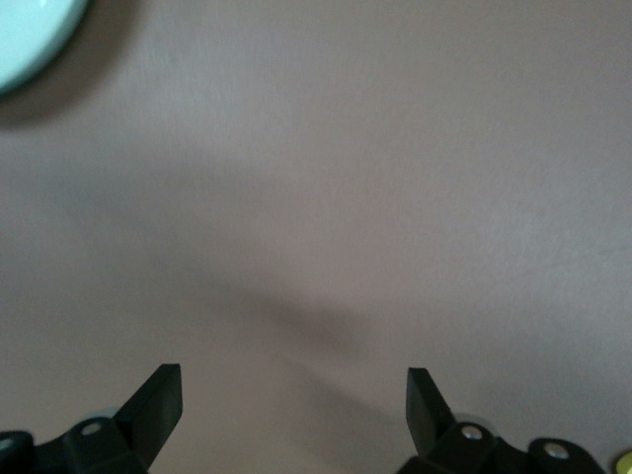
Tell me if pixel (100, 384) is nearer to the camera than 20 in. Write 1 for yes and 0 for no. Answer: 1
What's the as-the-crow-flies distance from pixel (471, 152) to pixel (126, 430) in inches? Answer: I get 7.7 in.
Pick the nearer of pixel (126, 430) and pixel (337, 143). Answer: Looks like pixel (126, 430).
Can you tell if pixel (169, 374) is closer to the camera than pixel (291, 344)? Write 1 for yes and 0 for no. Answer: 1
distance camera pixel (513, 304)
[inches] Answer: Around 8.3 in.
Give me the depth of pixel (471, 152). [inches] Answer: It's about 8.1 in away.
